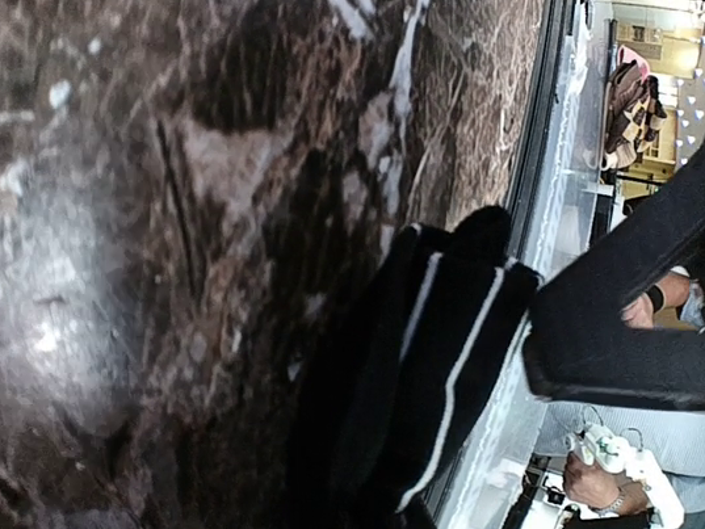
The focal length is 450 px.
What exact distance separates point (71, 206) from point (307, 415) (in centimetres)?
5.5

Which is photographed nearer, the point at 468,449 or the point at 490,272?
the point at 490,272

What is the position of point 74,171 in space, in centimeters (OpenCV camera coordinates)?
(-2.7, -0.9, 3.7)

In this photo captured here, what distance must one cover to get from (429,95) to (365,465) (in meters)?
0.08

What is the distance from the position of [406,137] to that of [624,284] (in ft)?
0.17

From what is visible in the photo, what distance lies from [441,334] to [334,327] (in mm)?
20

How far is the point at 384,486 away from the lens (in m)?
0.08

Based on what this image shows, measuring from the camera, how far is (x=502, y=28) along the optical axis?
0.427 ft

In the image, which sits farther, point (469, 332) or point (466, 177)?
point (466, 177)

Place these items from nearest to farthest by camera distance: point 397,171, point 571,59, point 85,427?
point 85,427
point 397,171
point 571,59

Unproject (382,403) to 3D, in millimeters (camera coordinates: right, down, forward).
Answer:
(5, 25, 78)

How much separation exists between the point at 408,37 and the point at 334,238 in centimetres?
4.4

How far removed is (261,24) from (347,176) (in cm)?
3.1

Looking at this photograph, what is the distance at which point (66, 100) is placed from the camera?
35 mm

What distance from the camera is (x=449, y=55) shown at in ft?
0.33

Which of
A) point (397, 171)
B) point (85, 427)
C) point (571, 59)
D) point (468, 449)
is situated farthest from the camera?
point (571, 59)

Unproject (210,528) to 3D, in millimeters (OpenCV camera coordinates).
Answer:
(-23, 43, 63)

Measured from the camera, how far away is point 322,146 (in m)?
0.07

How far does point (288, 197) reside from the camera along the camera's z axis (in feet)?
0.21

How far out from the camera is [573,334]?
0.211ft

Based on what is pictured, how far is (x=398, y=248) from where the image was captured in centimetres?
8.5

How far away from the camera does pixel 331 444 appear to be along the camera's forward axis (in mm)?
75

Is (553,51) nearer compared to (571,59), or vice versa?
(553,51)
